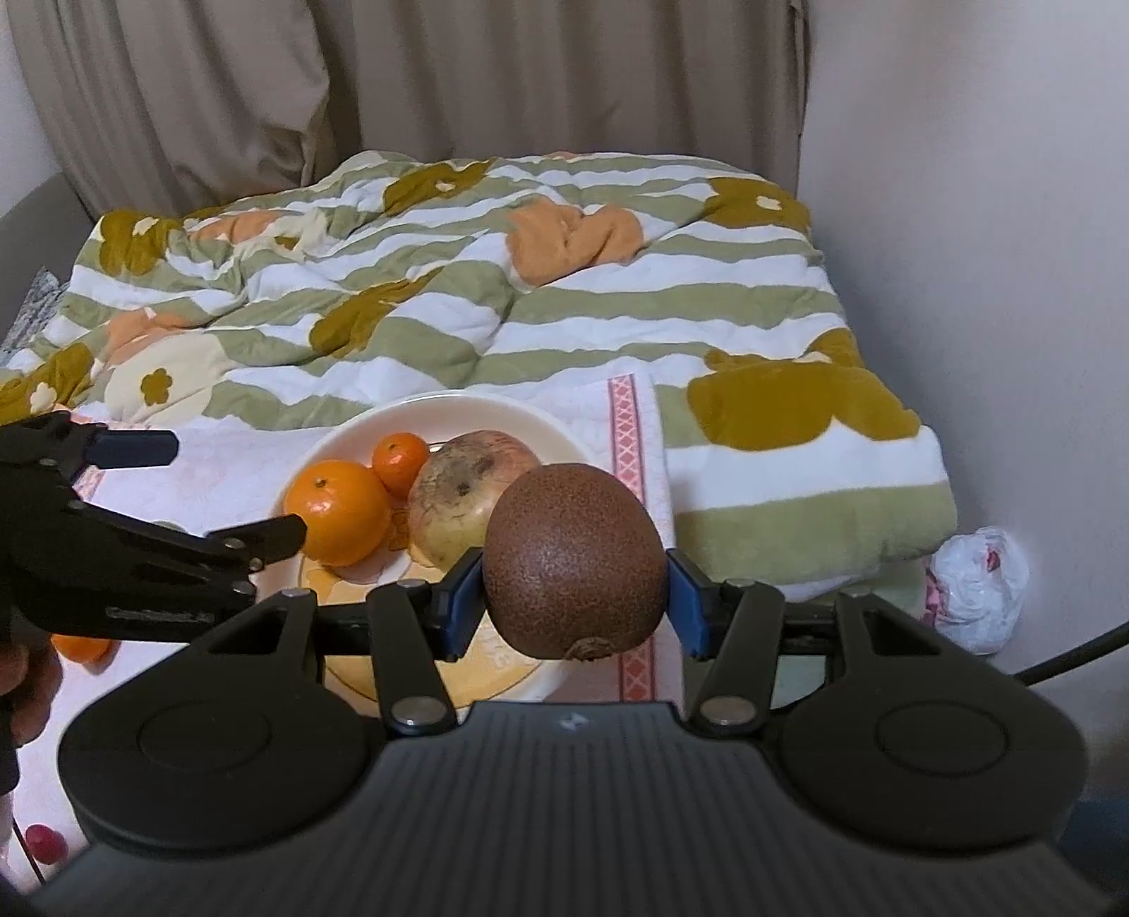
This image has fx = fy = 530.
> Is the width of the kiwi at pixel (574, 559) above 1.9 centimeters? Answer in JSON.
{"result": true}
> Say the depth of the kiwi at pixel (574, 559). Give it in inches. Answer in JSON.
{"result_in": 4.7}
